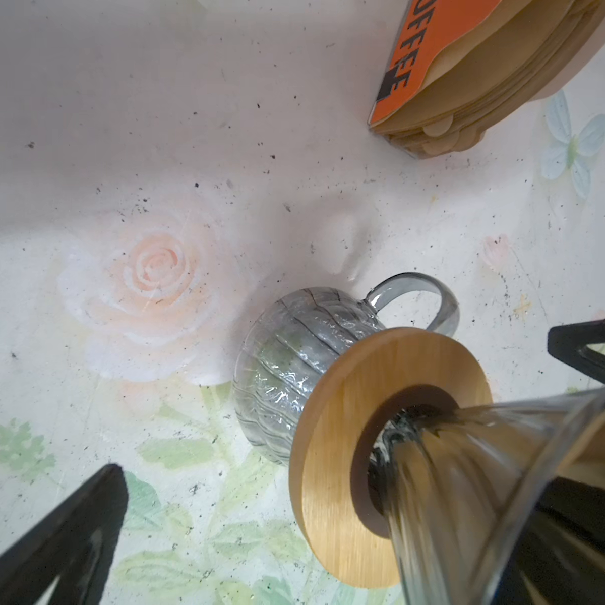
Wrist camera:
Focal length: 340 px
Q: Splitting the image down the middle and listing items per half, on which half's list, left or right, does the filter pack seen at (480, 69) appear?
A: right
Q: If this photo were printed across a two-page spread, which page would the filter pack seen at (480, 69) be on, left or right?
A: right
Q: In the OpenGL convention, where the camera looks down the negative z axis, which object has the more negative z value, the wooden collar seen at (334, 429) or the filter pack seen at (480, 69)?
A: the filter pack
